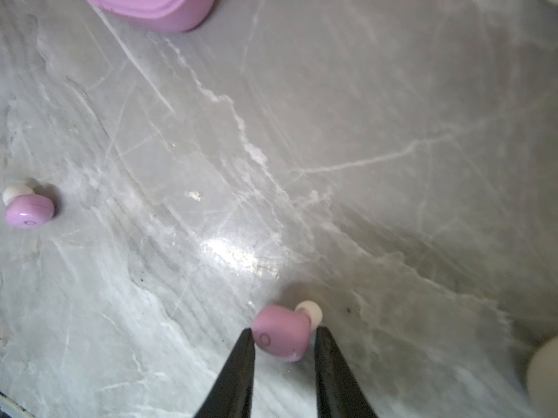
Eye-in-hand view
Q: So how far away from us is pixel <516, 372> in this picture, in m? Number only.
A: 0.083
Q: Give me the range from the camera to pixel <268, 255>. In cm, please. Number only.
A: 10.1
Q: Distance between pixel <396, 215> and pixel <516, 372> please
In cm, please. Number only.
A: 6.6
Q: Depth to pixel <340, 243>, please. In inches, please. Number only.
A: 3.7
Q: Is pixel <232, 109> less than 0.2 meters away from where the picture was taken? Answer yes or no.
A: Yes
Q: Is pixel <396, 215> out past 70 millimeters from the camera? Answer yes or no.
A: Yes
